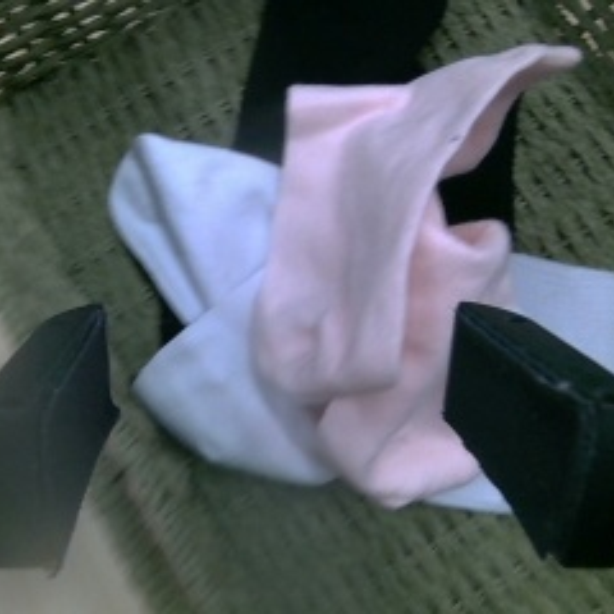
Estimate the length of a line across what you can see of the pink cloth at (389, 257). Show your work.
Actual size ≈ 13.9 cm
Opposite edges: (338, 466), (435, 73)
Size in pixels = √((435 - 338)² + (466 - 73)²) = 405 px
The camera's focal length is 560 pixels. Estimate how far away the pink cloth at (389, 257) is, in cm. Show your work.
Distance = focal length × actual size / size in pixels = 560 × 13.9 / 405 = 19.2 cm
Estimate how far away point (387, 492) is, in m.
0.187
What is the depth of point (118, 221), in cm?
22.8
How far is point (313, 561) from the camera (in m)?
0.222
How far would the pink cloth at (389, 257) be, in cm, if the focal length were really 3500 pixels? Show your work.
Distance = focal length × actual size / size in pixels = 3500 × 13.9 / 405 = 120.1 cm
